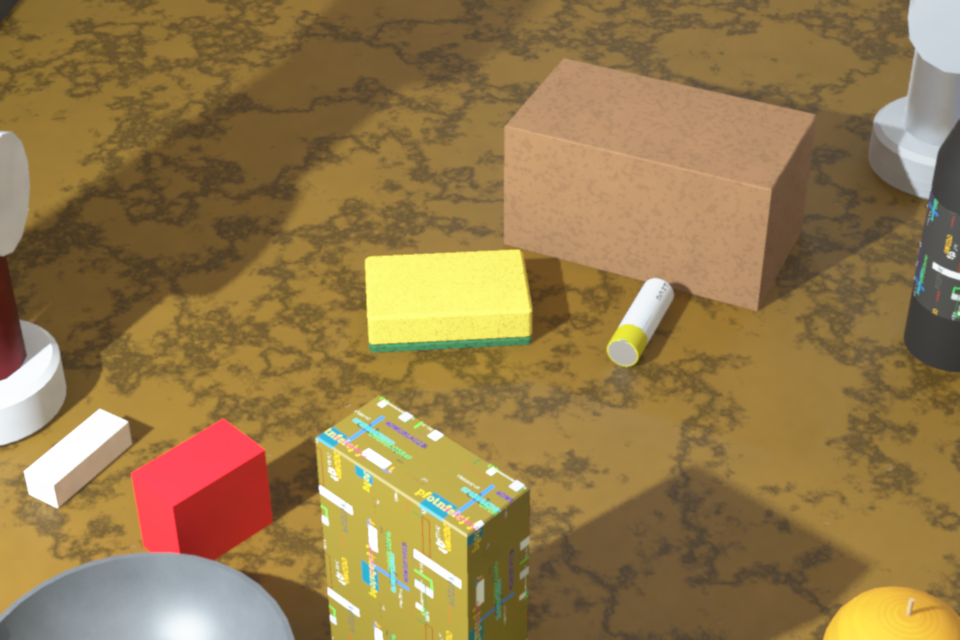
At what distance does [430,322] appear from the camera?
3.601 feet

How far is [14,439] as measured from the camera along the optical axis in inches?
40.88

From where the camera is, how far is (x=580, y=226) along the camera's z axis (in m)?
1.165

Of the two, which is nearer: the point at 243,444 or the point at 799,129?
the point at 243,444

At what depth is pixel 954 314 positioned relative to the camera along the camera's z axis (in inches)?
42.00

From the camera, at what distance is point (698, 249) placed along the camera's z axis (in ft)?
3.720

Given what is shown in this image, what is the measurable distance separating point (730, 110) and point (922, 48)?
0.468 feet

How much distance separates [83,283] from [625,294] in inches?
14.31

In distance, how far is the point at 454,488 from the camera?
77.3cm

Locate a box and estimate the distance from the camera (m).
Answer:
(657, 181), 1.117 m

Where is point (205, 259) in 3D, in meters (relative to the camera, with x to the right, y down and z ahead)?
(-0.188, -0.041, 1.191)

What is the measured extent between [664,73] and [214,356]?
477mm

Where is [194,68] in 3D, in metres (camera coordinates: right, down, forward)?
(-0.229, -0.202, 1.398)

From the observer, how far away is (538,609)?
36.86 inches

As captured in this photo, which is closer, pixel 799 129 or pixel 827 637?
pixel 827 637

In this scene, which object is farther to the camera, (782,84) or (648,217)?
(782,84)

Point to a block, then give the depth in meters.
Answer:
(78, 458), 1.004 meters

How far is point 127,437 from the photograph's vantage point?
3.395 ft

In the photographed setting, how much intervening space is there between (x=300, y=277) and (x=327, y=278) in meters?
0.018
